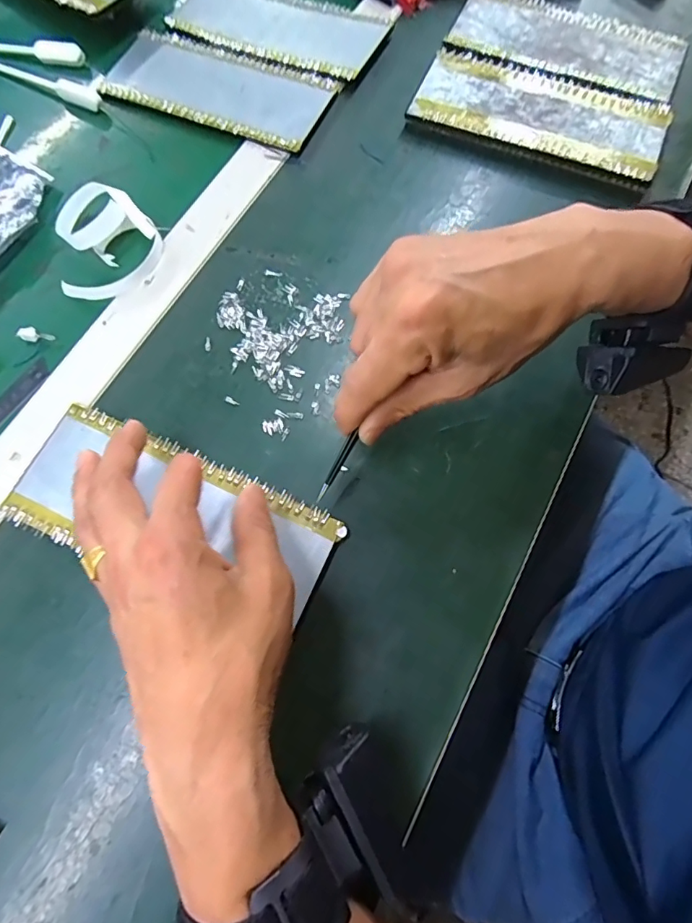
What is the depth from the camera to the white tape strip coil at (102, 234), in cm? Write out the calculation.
Edge pixels: (98, 182), (98, 301)
Actual span across the view ≈ 8.9 cm
Span in pixels = 301 − 182 = 119 px
Focal length ≈ 490 px
Depth = focal length × actual span / span in pixels = 490 × 8.9 / 119 = 36.6 cm
